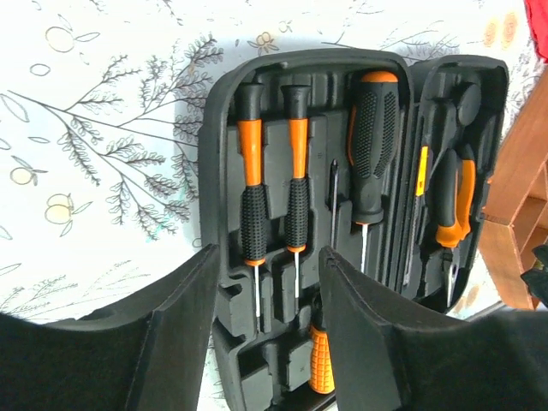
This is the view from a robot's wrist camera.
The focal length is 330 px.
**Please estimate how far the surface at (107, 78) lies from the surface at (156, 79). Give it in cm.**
2.0 centimetres or so.

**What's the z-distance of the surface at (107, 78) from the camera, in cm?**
About 13.8 centimetres from the camera.

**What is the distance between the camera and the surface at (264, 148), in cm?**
The camera is 16.5 centimetres from the surface at (264, 148).

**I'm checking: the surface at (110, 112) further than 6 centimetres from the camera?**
Yes

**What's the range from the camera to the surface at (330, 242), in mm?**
About 217 millimetres.

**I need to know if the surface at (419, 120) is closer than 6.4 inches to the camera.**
No

